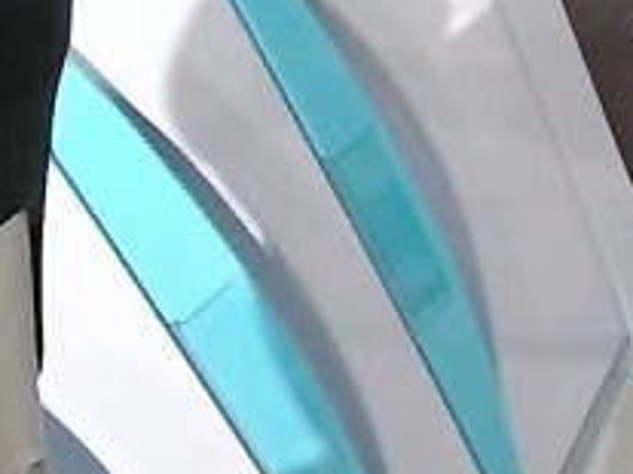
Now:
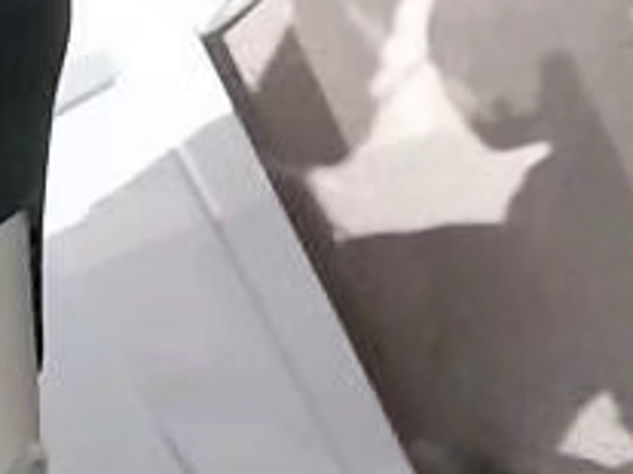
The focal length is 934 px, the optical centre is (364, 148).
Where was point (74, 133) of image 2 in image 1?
out of view
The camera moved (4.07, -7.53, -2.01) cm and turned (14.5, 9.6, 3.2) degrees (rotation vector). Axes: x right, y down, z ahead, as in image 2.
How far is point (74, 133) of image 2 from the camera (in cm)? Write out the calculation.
Same point in image 1: out of view, so can't triangulate
Depth: about 54.7 cm
